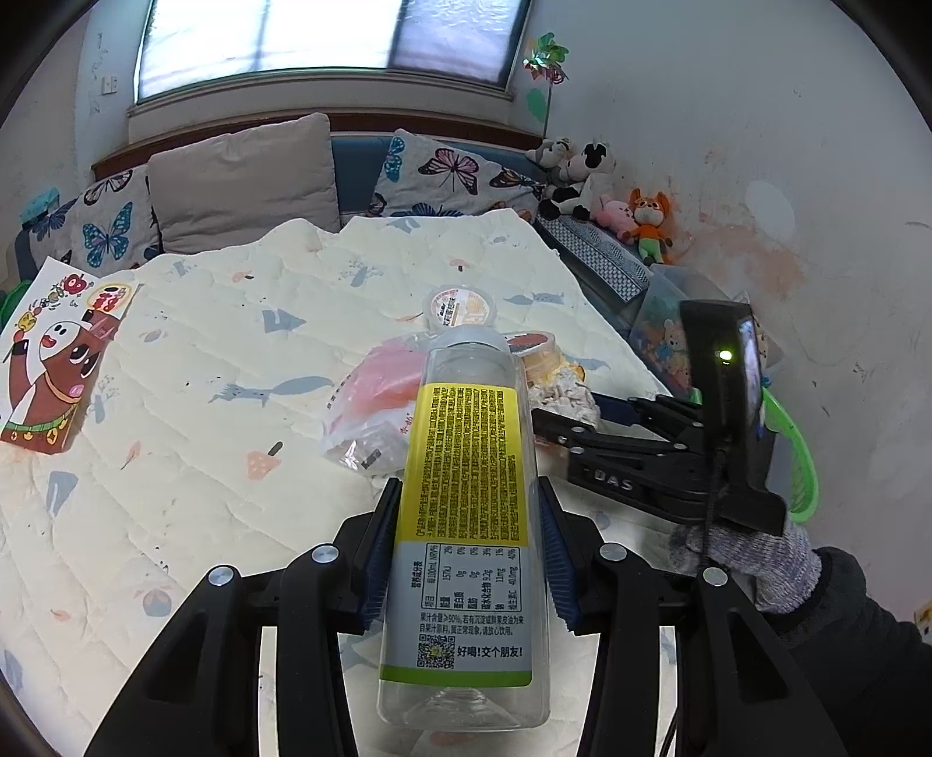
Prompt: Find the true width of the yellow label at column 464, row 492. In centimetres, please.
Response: approx. 3.5 centimetres

